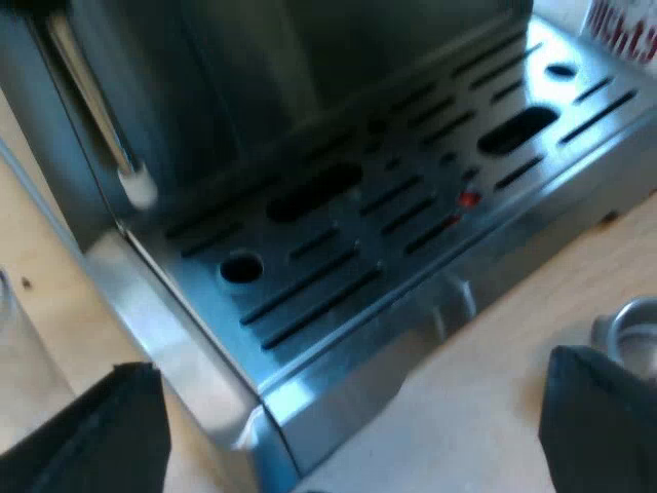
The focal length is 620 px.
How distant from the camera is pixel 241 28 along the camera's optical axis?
0.28 meters

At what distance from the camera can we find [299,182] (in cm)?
31.3

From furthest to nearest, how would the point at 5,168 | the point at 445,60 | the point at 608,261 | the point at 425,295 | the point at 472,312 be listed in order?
the point at 5,168 → the point at 445,60 → the point at 608,261 → the point at 472,312 → the point at 425,295

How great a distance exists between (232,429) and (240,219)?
104mm

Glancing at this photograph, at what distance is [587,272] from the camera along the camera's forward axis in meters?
0.35

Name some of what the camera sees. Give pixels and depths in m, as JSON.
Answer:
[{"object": "machine", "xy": [308, 62], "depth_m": 0.312}, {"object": "red label", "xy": [621, 26], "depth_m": 0.401}]

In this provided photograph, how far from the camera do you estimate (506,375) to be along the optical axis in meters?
0.31

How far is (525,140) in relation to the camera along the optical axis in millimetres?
335

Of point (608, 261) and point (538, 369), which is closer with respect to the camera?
point (538, 369)

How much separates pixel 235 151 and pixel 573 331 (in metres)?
0.20

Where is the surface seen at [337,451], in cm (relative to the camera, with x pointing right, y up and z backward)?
(0.0, -8.7, -28.6)

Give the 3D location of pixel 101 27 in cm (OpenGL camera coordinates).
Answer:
(-8.7, 8.6, -23.1)

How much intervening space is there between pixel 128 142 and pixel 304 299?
0.325 ft

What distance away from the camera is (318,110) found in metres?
0.34

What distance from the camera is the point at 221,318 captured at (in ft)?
0.86

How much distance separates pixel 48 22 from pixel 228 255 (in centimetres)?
11.8

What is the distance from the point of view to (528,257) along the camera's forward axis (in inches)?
12.07

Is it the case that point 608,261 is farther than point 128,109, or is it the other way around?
point 608,261
